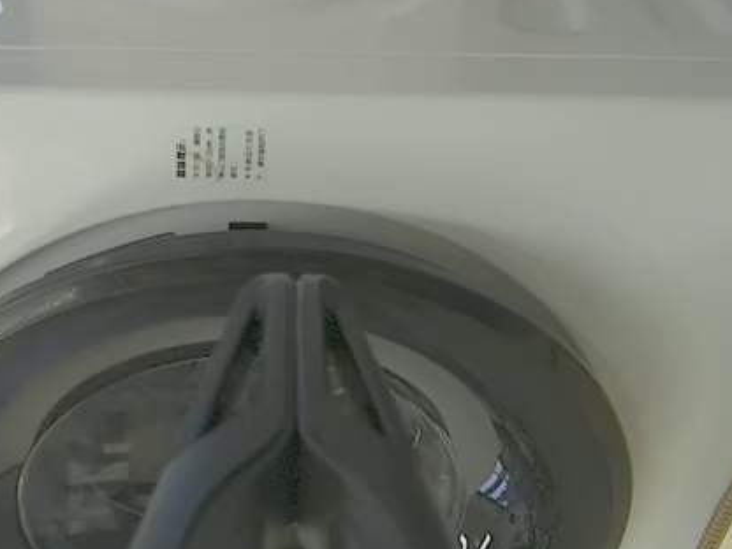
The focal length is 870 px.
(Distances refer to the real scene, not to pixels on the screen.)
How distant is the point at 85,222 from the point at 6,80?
0.281 ft

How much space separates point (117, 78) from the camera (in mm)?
399

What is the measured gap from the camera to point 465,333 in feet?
1.499

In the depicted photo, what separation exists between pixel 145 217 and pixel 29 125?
73 millimetres

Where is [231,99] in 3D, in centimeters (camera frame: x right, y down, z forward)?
(-6.5, -8.4, 40.6)

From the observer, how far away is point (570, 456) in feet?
1.779

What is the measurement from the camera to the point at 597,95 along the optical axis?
0.430 meters

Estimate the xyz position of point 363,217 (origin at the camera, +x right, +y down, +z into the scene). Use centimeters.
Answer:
(-0.2, -3.0, 45.1)

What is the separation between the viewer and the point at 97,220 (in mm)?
438

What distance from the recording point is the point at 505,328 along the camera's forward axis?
1.497ft

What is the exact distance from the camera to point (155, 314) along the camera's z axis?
1.397 ft

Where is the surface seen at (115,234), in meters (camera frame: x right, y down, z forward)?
(-0.125, -0.019, 0.423)

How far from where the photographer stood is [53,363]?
44.8 cm

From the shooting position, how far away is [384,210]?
1.498ft
